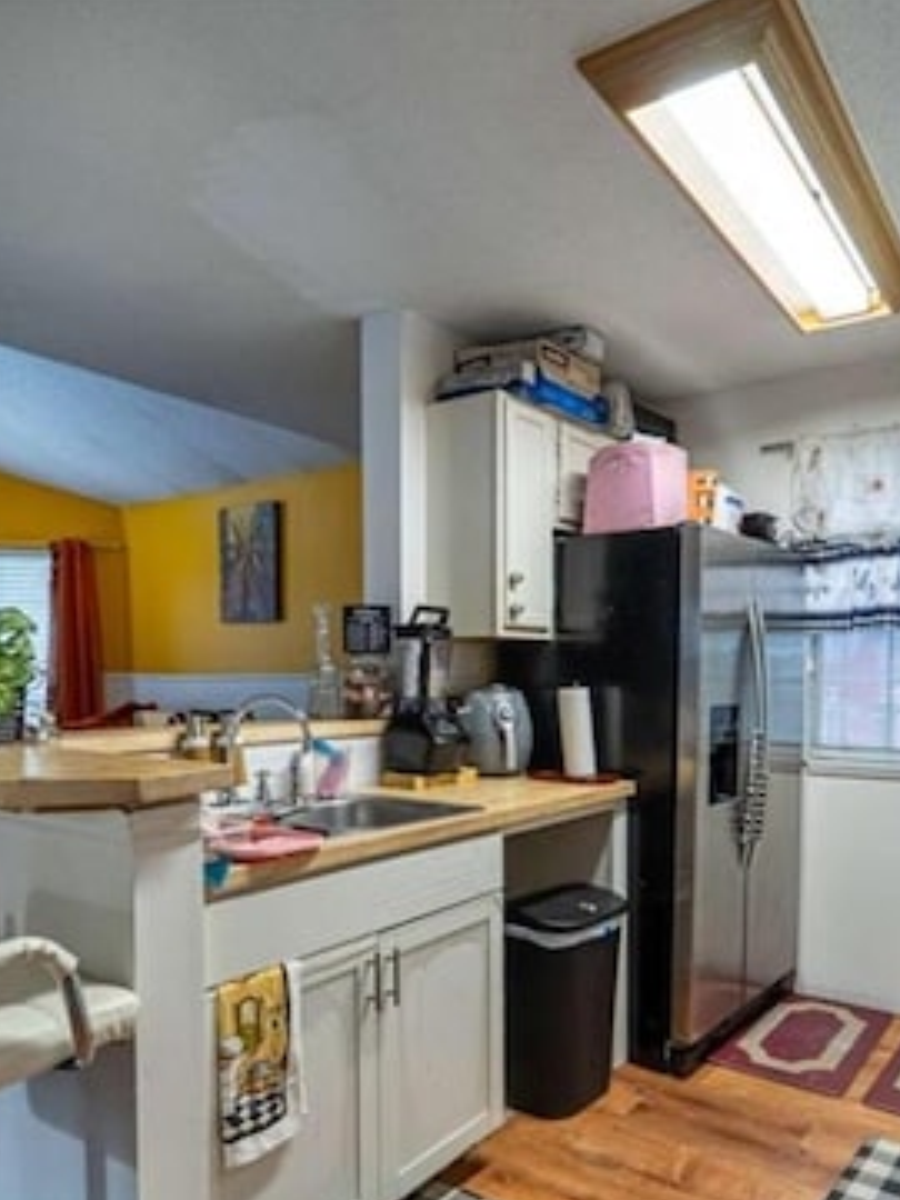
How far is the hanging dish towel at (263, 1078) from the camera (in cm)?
148.4
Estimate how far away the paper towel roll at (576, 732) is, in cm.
260.0
